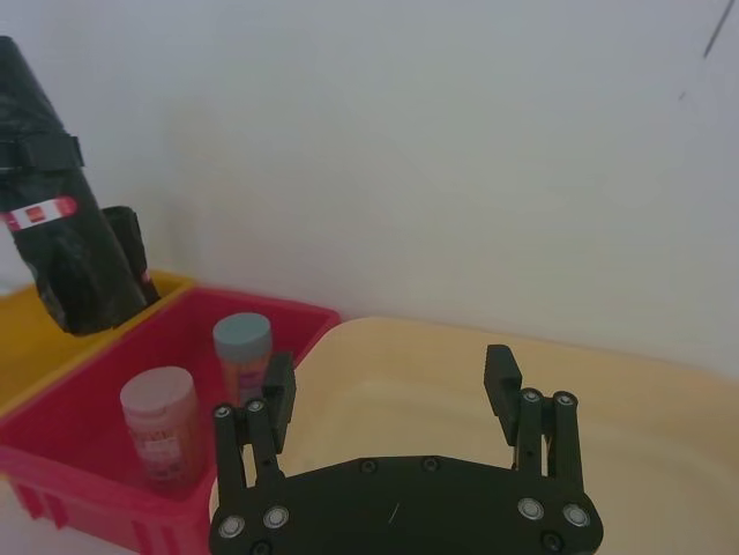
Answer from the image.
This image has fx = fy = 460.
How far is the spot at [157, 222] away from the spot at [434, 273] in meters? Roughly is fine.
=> approximately 0.31 m
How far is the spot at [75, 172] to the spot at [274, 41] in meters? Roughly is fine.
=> approximately 0.20 m
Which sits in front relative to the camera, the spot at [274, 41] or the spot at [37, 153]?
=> the spot at [37, 153]
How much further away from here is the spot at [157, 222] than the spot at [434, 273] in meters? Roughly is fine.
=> approximately 0.08 m
